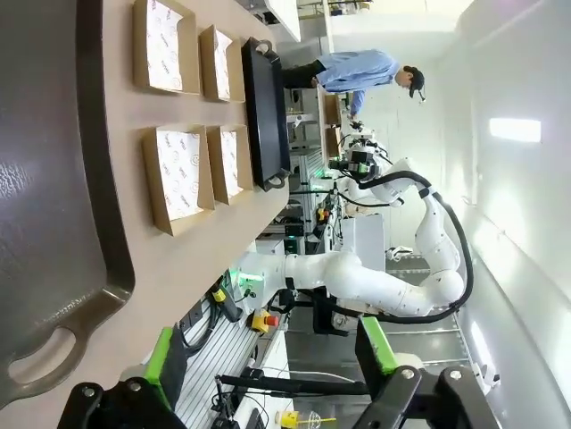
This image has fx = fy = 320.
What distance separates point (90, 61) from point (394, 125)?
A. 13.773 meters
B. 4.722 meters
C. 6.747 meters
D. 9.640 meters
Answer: B.
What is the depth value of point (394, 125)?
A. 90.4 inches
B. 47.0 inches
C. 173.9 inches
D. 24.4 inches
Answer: C.
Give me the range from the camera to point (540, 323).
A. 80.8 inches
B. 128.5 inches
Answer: A.
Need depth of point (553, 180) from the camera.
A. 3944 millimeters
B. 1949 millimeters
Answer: B.
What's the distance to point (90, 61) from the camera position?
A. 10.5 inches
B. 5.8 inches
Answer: A.
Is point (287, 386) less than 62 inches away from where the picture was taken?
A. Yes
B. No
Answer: A.
